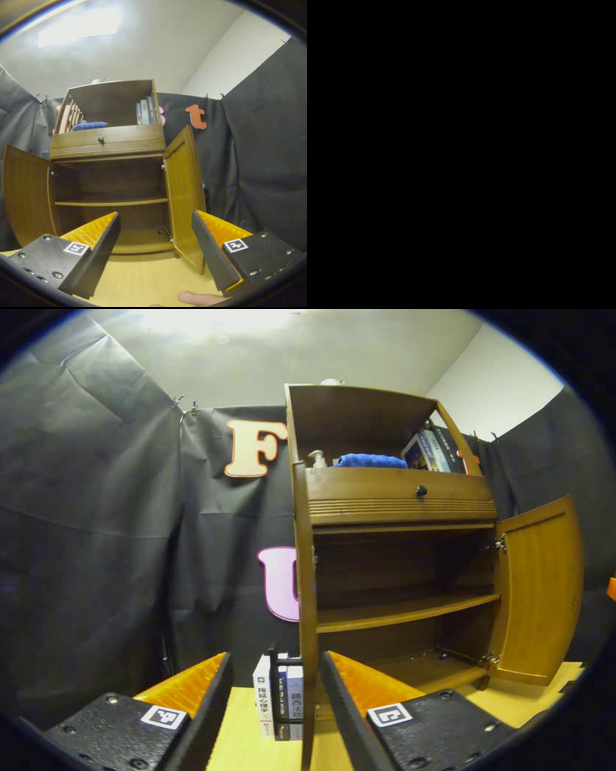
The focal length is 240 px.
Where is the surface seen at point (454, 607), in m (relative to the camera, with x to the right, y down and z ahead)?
(0.365, 0.178, 0.474)

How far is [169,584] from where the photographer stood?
0.607 meters

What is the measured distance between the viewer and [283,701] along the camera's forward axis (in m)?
0.400

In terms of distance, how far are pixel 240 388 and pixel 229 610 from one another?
1712mm

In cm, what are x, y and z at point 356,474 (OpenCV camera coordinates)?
(11.6, -16.9, 52.0)

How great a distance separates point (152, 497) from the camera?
575mm

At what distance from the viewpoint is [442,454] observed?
675mm

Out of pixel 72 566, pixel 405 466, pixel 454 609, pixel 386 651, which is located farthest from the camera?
pixel 386 651

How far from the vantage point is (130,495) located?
483 millimetres

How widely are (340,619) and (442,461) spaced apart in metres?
0.661

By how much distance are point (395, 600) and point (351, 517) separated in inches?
17.57

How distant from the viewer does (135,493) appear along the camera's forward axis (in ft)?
1.636

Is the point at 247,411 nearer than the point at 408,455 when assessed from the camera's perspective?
No

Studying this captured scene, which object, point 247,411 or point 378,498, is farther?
point 247,411

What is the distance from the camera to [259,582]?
0.804 meters

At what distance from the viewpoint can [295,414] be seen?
0.734 metres

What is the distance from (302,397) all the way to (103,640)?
3.151 feet

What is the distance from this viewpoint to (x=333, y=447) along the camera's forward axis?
34.26 inches

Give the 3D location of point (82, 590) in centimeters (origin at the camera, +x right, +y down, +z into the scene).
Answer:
(-43.6, 11.4, 29.0)

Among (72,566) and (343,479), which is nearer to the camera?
(72,566)

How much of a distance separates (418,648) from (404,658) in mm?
68

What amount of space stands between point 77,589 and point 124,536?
206 mm

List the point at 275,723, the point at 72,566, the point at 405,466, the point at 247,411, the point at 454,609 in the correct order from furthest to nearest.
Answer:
the point at 247,411, the point at 405,466, the point at 454,609, the point at 275,723, the point at 72,566
